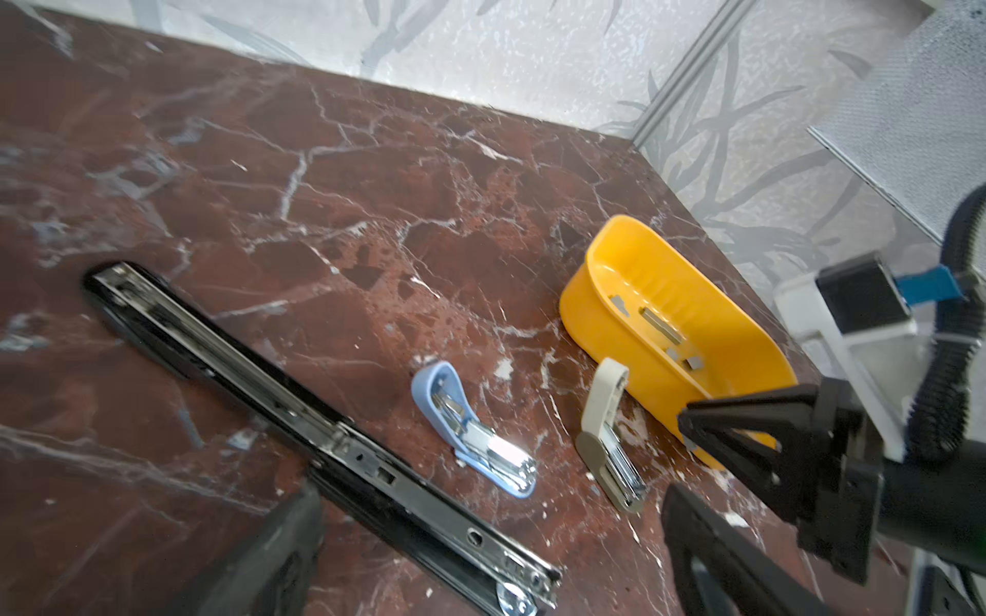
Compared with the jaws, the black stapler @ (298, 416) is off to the left.
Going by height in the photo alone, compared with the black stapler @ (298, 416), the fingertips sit lower.
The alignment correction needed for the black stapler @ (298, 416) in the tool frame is 100 millimeters to the left and 42 millimeters down.
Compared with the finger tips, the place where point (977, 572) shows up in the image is lower.
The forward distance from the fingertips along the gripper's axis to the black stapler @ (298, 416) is 78 millimeters.
